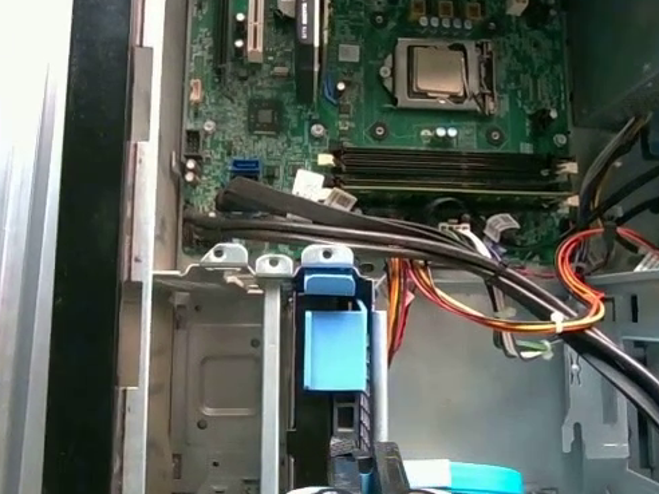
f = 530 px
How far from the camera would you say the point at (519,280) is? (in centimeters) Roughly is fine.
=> 27 centimeters
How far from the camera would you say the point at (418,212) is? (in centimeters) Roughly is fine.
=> 32 centimeters
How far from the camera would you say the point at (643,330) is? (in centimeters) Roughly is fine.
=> 27 centimeters
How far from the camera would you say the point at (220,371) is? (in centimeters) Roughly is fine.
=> 33 centimeters
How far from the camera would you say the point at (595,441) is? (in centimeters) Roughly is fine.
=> 28 centimeters
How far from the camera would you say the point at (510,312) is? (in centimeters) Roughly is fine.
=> 28 centimeters
